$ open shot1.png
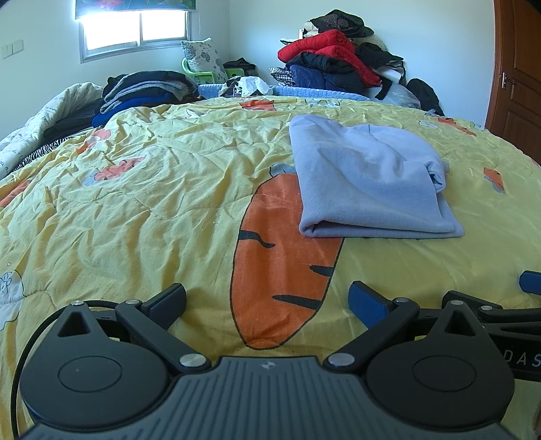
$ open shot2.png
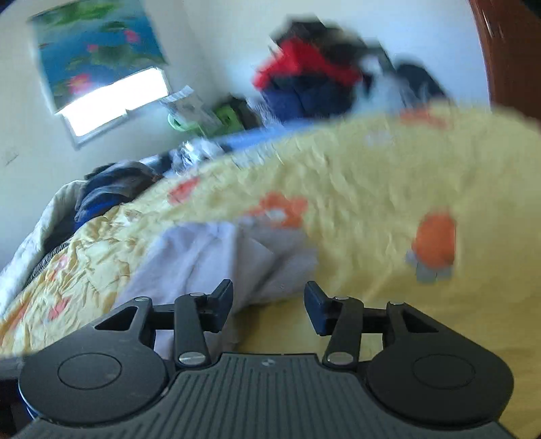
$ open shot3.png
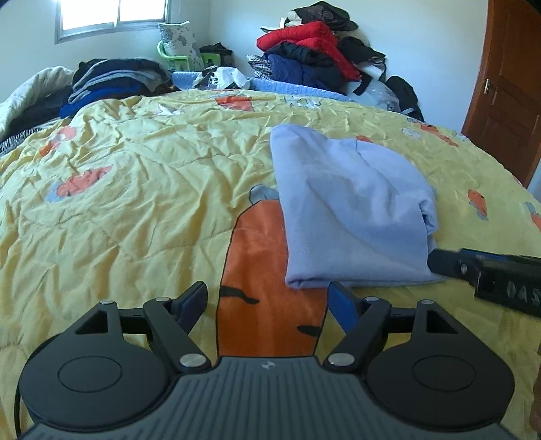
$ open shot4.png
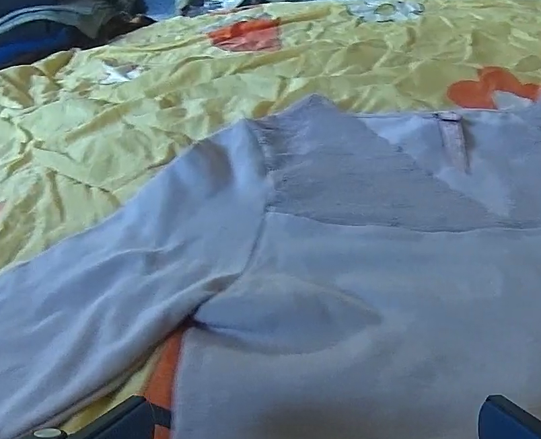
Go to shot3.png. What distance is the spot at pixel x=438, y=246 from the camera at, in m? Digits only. 0.216
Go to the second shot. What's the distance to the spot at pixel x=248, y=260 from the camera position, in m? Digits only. 0.208
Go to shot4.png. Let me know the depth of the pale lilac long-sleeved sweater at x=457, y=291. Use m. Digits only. 0.202
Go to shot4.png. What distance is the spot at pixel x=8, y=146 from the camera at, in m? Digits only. 0.414
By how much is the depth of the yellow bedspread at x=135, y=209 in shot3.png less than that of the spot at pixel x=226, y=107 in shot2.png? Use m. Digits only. 1.965
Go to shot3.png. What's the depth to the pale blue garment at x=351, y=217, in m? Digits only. 0.203
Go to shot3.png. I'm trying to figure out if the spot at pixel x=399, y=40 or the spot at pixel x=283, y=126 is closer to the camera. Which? spot at pixel x=283, y=126
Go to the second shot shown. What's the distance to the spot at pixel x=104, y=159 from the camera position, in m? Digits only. 1.744
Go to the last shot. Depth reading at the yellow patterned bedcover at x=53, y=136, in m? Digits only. 0.404
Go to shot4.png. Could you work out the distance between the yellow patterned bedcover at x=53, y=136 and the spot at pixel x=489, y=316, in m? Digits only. 0.369
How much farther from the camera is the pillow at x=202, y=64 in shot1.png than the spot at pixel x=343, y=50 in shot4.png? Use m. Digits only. 1.269
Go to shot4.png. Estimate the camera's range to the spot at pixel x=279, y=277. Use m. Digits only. 0.218
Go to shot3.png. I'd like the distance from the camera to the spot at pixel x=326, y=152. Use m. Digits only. 0.316
